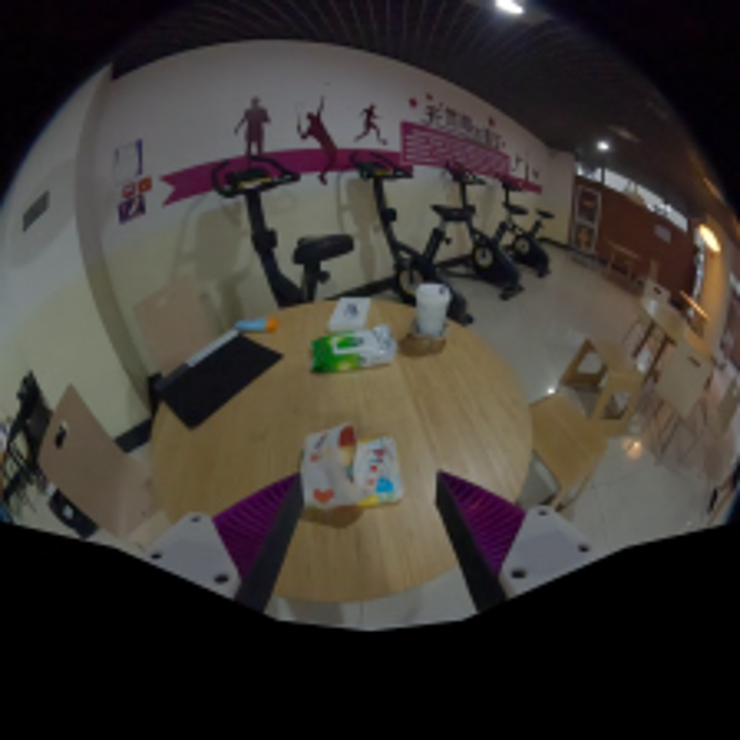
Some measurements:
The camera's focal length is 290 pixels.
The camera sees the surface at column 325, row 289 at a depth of 8.6 feet.
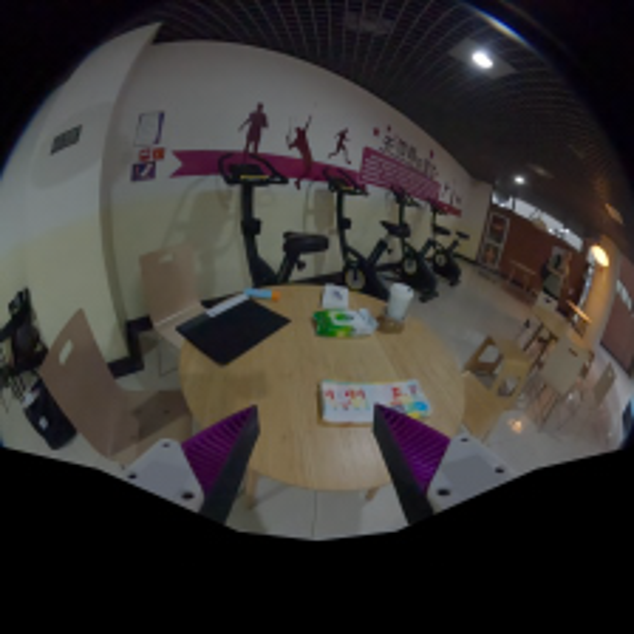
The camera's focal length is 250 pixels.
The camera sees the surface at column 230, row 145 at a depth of 5.3 feet.
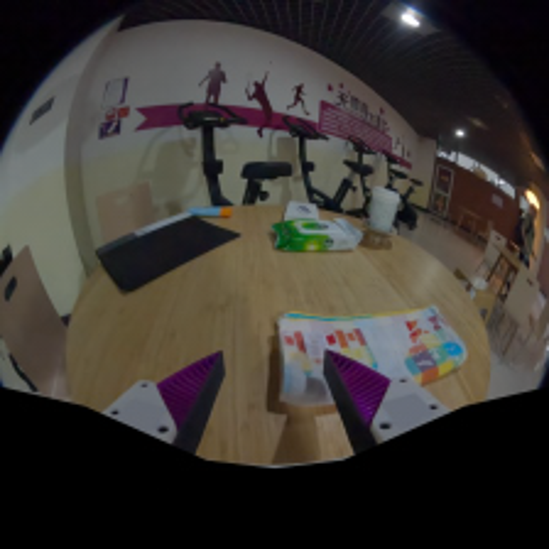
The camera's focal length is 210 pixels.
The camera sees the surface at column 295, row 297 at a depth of 1.1 feet.
